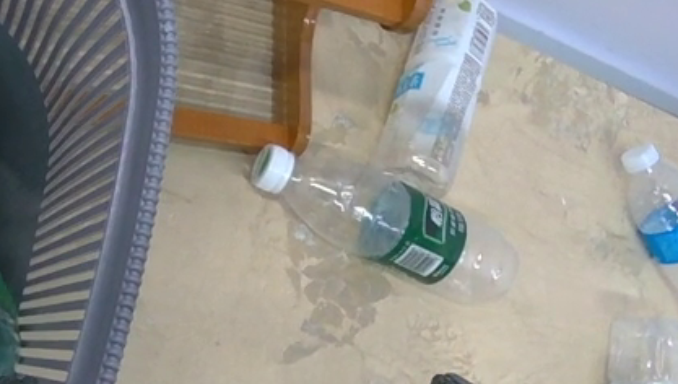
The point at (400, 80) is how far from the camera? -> It's roughly 59.0 cm from the lens.
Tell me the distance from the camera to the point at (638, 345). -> It's about 70.0 cm away.
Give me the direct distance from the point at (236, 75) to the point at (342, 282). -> 17.6 cm or so.
